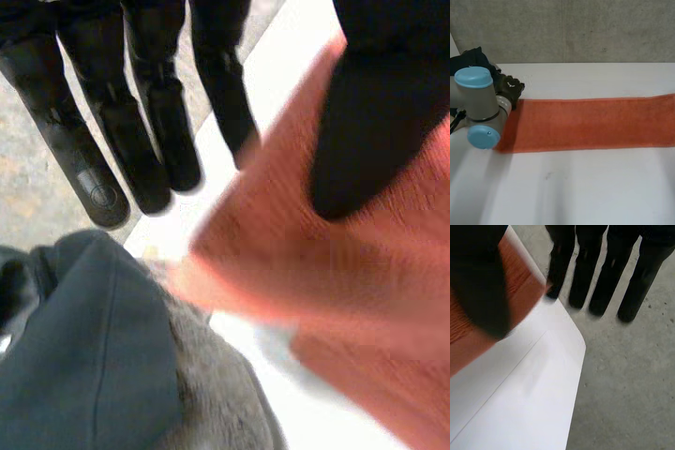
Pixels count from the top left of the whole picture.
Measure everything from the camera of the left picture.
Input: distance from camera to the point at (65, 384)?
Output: 14.3 centimeters
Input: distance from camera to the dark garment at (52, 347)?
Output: 15.2 centimeters
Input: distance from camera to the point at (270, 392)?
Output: 19.3 centimeters
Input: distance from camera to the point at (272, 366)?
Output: 20.2 centimeters
